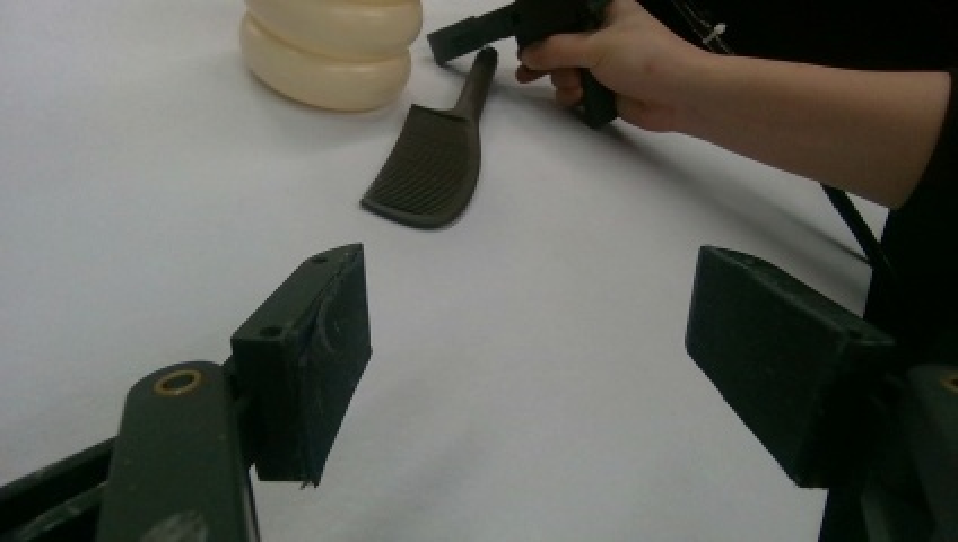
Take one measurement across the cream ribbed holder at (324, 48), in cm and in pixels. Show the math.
Real size ≈ 9.5 cm
Edges: (242, 55), (407, 55)
Size in pixels = 407 - 242 = 165 px
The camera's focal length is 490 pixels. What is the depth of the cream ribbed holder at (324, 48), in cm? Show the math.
Depth = focal length * real size / size in pixels = 490 * 9.5 / 165 = 28.2 cm
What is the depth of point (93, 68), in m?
0.255
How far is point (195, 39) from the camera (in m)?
0.306
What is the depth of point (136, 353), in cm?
16.1
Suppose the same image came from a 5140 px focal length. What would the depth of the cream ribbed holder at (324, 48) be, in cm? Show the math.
Depth = focal length * real size / size in pixels = 5140 * 9.5 / 165 = 295.9 cm
